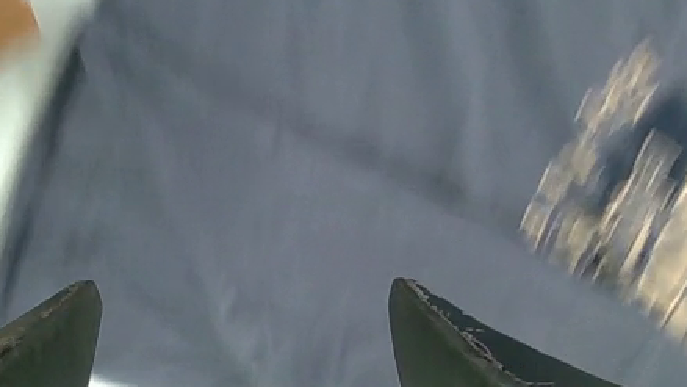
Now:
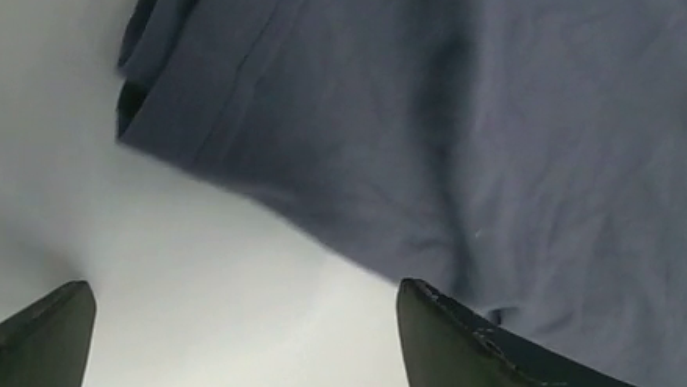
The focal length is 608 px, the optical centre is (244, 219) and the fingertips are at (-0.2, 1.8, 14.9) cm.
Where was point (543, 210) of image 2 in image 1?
[326, 344]
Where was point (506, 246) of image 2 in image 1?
[290, 373]
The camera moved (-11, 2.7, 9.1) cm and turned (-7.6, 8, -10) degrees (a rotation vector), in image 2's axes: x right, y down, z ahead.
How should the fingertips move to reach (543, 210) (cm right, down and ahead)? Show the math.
Match in image 1: (326, 344)
Lens distortion: small
Without the rotation = (326, 344) rotated by (7.6, -8, 10) degrees = (225, 266)
Shift in x = 225 - 543 = -318 px
Pixels from centre = 225 - 244 = -19 px
Depth = (focal length × move right - pixels from centre × move ahead) / shift = (608 × (-11) - (-19) × 9.1) / (-318) = (-6688 - (-172.9)) / (-318) = -6515.1 / (-318) = 20.5 cm
Right of the camera = (x - centre x) × depth / focal length = (543 - 244) × 20.5 / 608 = 10.1 cm
Down from the camera = (y - centre y) × depth / focal length = (210 - 219) × 20.5 / 608 = -0.3 cm
From the fingertips = (right, down, depth) - fingertips = (10.1, -0.3, 20.5) - (-0.2, 1.8, 14.9) = (10.3, -2.1, 5.6) cm
Is that point where the fingertips would close? no
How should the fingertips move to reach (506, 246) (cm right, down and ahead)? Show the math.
Match in image 1: (290, 373)
Lens distortion: small
Without the rotation = (290, 373) rotated by (7.6, -8, 10) degrees = (185, 288)
Shift in x = 185 - 506 = -321 px
Pixels from centre = 185 - 244 = -59 px
Depth = (focal length × move right - pixels from centre × move ahead) / shift = (608 × (-11) - (-59) × 9.1) / (-321) = (-6688 - (-536.9)) / (-321) = -6151.1 / (-321) = 19.2 cm
Right of the camera = (x - centre x) × depth / focal length = (506 - 244) × 19.2 / 608 = 8.3 cm
Down from the camera = (y - centre y) × depth / focal length = (246 - 219) × 19.2 / 608 = 0.9 cm
From the fingertips = (right, down, depth) - fingertips = (8.3, 0.9, 19.2) - (-0.2, 1.8, 14.9) = (8.5, -0.9, 4.3) cm
Is that point where the fingertips would close? no
